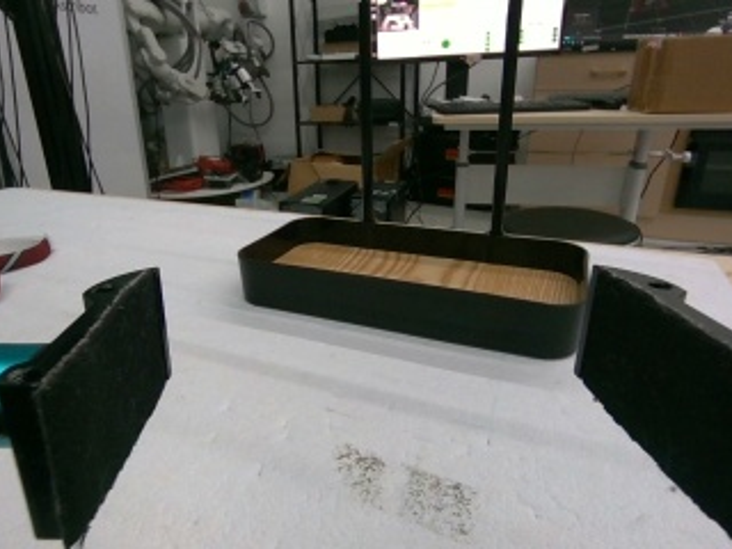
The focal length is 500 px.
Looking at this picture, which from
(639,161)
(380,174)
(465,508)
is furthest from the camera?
(380,174)

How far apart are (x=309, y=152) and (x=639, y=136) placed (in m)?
2.141

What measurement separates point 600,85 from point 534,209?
1.230 metres

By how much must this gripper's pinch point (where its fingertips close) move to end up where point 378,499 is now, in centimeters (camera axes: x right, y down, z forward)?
(0.5, 6.9, 5.5)

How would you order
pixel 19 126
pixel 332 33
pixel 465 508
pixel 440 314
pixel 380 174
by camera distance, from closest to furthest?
pixel 465 508 < pixel 440 314 < pixel 19 126 < pixel 380 174 < pixel 332 33

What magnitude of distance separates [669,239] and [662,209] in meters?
0.139

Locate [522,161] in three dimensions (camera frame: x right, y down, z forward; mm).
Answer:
(629, -460, 2078)

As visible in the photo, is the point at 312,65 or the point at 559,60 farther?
the point at 312,65

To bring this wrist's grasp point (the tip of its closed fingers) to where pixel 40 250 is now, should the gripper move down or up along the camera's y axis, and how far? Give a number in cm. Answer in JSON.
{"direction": "up", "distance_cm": 2.5}

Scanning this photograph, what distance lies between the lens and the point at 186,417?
0.671ft

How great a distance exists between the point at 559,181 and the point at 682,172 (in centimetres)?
78.0

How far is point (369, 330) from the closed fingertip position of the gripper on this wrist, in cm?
16.3

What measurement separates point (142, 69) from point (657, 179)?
252.1cm

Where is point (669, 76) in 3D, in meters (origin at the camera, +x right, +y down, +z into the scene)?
(0.740, -0.487, 1.285)

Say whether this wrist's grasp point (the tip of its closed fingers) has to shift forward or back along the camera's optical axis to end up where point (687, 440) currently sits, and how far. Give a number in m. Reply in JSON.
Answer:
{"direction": "back", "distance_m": 0.037}

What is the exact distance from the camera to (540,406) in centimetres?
21.5

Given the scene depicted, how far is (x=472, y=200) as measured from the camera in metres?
1.869

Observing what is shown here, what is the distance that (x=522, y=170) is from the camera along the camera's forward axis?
180.3cm

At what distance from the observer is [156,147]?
289.3 centimetres

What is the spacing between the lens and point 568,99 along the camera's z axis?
1564 mm

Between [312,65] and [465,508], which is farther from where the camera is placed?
[312,65]

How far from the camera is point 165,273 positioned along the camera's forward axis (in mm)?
349

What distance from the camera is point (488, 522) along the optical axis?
16.0 cm

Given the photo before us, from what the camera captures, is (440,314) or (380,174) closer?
(440,314)

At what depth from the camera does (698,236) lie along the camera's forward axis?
7.475ft

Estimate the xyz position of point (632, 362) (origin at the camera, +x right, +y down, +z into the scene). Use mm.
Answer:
(45, 15, 88)

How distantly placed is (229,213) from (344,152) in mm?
2845
